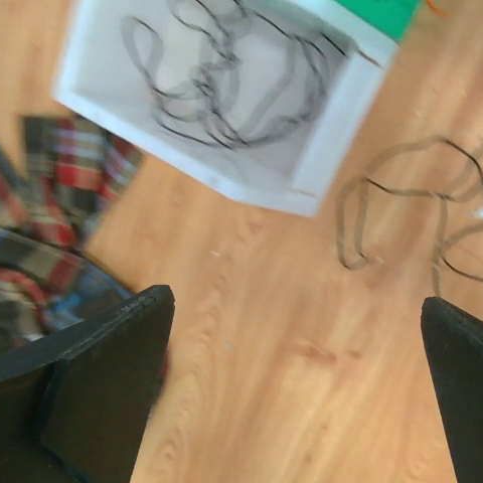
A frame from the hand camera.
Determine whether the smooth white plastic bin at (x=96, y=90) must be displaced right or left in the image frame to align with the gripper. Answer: right
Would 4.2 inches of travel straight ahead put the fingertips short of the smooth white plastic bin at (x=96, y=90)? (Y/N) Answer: Y
